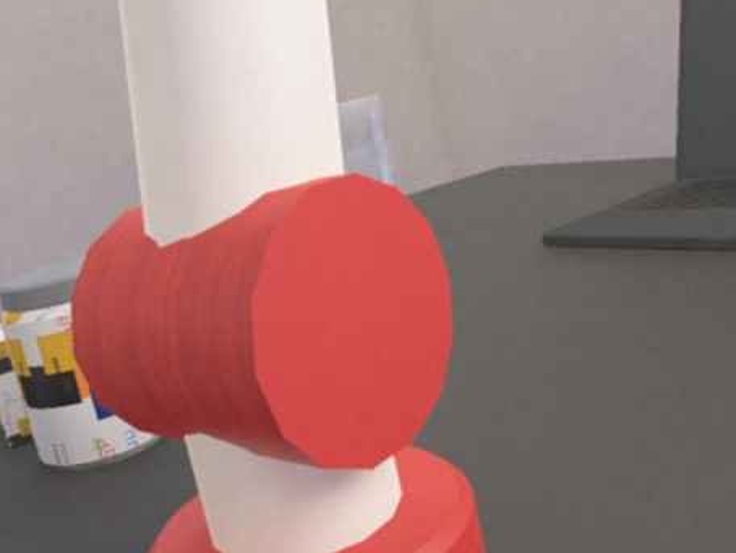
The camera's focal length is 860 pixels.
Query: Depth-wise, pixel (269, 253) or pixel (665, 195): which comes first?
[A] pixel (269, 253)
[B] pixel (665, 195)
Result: [A] pixel (269, 253)
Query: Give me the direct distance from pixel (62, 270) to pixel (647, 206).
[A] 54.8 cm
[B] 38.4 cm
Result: [A] 54.8 cm
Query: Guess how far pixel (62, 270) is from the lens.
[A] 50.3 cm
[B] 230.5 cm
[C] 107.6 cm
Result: [A] 50.3 cm
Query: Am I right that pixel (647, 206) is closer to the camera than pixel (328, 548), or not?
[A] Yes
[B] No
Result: [B] No
